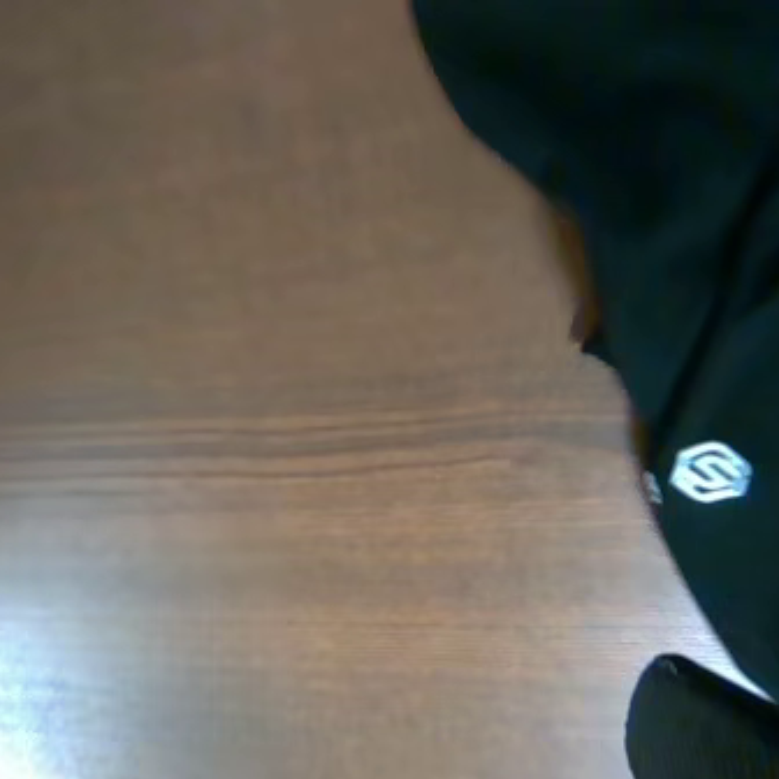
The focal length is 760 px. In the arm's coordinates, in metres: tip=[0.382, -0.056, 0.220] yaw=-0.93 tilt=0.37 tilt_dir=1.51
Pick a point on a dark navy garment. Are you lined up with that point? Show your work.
Dark navy garment: at (775, 142)
Where the gripper would land: (444, 399)
Offset right in the image ≈ 0.106 m
Offset up in the image ≈ 0.097 m
Image right, in the arm's axes = (cos(yaw), sin(yaw)) = (cos(-0.93), sin(-0.93)) = (0.598, -0.802)
Image up, in the arm's axes = (-sin(yaw), cos(yaw)) = (0.802, 0.598)
Move = offset right × image right + offset up × image up = 0.106 × (0.598, -0.802) + 0.097 × (0.802, 0.598) = (0.141, -0.027) m
New position = tip + move = (0.382, -0.056) + (0.141, -0.027) = (0.523, -0.083) m
Length of the move = √(0.141² + (-0.027)²) = 0.144 m
Lined up (within 0.02 m)? 0.144 ≥ 0.02, so no
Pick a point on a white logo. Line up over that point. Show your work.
White logo: at (712, 471)
Where the gripper would land: (444, 399)
Offset right in the image ≈ 0.098 m
Offset up in the image ≈ -0.017 m
Image right, in the arm's axes = (cos(yaw), sin(yaw)) = (cos(-0.93), sin(-0.93)) = (0.598, -0.802)
Image up, in the arm's axes = (-sin(yaw), cos(yaw)) = (0.802, 0.598)
Move = offset right × image right + offset up × image up = 0.098 × (0.598, -0.802) + (-0.017) × (0.802, 0.598) = (0.045, -0.089) m
New position = tip + move = (0.382, -0.056) + (0.045, -0.089) = (0.427, -0.145) m
Length of the move = √(0.045² + (-0.089)²) = 0.100 m
Already lined up (within 0.02 m)? 0.100 ≥ 0.02, so no
